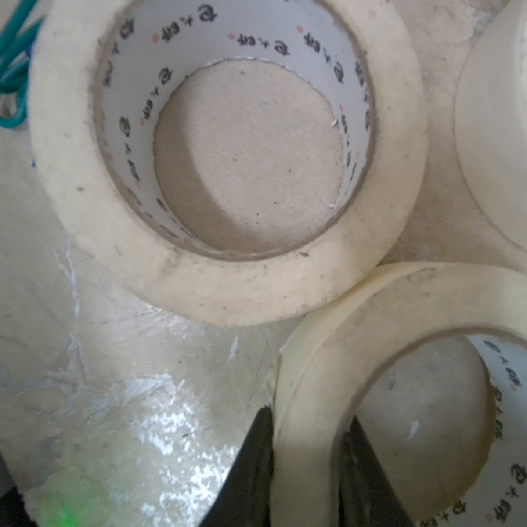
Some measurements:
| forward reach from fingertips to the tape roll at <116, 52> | 3.9cm |
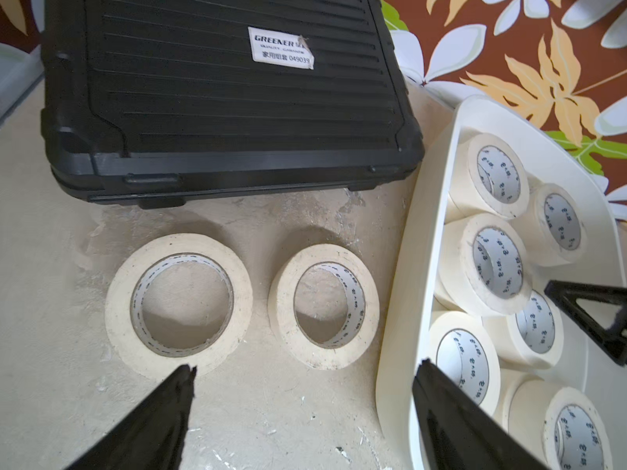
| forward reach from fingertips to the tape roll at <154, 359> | 7.9cm |
